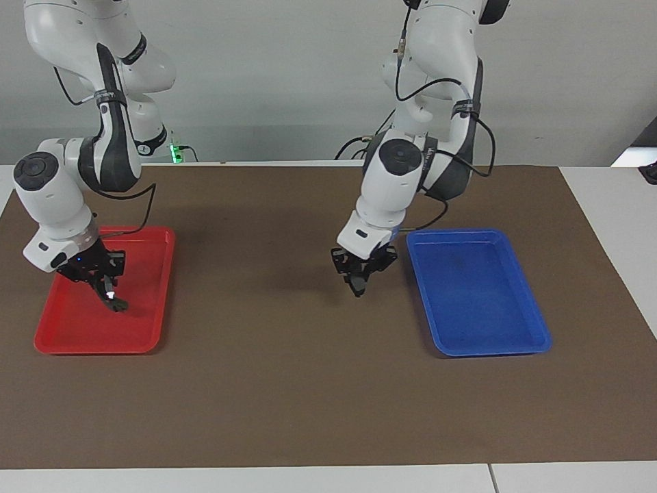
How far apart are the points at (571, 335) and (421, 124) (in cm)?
68.0
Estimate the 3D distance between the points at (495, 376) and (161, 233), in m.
0.839
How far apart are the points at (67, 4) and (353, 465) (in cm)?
95.5
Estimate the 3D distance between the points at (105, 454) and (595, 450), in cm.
94.0
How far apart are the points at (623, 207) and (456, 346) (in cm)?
72.1
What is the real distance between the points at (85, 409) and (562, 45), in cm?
203.9
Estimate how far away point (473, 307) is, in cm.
97.8
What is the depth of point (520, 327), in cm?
95.2
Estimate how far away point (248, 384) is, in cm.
87.1
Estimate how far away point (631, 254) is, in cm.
108.9
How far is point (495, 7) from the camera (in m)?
0.807
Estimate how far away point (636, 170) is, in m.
1.278
